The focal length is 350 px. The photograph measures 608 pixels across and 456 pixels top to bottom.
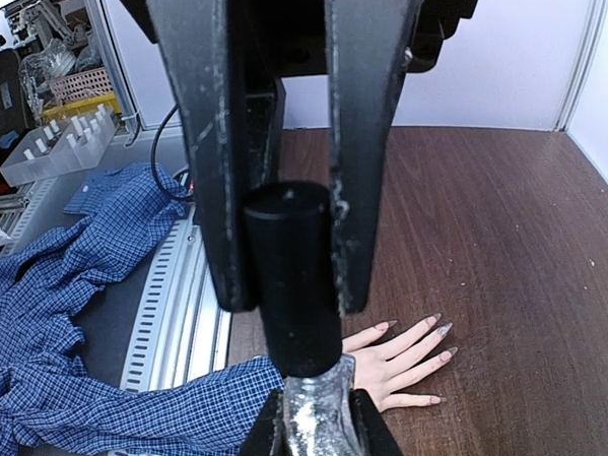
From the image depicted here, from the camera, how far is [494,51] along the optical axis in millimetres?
557

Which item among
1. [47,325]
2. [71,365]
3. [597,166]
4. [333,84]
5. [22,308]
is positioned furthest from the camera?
[597,166]

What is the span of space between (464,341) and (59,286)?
55.0 centimetres

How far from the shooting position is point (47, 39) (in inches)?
33.19

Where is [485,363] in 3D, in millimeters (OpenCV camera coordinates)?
(203, 153, 330)

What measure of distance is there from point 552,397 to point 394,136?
508mm

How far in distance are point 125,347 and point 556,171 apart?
77.3 centimetres

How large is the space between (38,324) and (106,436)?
193 millimetres

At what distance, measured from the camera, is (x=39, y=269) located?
41.7 cm

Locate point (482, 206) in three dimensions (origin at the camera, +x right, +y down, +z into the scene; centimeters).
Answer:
(27.8, -3.3, 48.8)

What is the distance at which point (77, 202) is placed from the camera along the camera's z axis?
0.540 m

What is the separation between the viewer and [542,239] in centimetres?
43.6

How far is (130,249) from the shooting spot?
43.6 centimetres

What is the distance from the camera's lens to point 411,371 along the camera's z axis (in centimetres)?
31.7

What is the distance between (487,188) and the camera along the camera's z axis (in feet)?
1.689

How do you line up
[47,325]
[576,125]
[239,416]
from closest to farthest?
1. [239,416]
2. [47,325]
3. [576,125]

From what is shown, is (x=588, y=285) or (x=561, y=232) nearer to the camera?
(x=588, y=285)

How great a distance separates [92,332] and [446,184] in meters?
0.568

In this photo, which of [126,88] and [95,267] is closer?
[95,267]

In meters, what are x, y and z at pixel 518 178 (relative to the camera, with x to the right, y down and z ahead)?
(0.381, -0.088, 0.528)

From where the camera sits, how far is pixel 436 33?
86mm

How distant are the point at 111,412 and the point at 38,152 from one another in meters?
0.648

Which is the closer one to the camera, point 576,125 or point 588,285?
point 588,285
